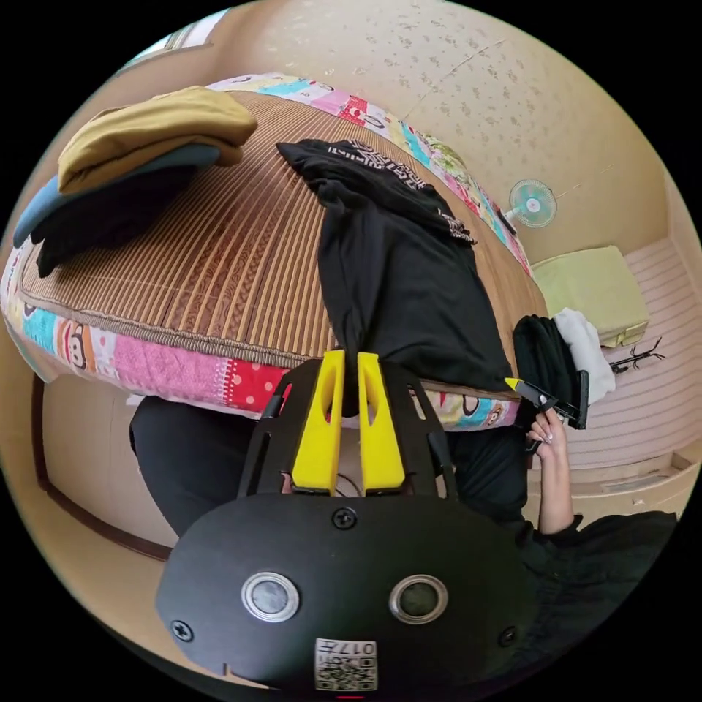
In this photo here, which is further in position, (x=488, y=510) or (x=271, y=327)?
(x=488, y=510)

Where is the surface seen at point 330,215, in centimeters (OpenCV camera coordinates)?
(-4.1, -23.7, 29.5)

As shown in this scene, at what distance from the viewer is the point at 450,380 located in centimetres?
32.0

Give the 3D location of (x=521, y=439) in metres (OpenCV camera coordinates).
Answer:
(0.586, 0.288, 0.556)

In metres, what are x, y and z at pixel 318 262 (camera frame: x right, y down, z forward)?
(-0.053, -0.136, 0.277)

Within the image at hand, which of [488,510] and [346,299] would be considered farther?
[488,510]

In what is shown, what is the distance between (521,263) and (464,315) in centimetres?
129.1

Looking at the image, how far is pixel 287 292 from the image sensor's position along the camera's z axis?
0.802 feet

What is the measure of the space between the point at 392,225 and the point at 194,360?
0.381 meters

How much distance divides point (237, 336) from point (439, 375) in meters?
0.287

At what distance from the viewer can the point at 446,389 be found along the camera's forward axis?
1.060 ft

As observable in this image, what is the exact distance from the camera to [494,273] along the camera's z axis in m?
0.654

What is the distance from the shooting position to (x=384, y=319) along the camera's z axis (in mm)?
306

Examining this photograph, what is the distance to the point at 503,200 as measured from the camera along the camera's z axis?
4.157 feet

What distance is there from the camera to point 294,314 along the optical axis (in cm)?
24.1

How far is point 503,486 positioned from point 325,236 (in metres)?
0.766

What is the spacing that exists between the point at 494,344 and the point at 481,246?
1.661 ft

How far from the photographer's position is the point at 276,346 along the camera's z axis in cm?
22.3

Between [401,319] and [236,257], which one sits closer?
[236,257]

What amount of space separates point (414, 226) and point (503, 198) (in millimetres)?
1914

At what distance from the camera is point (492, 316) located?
0.472m
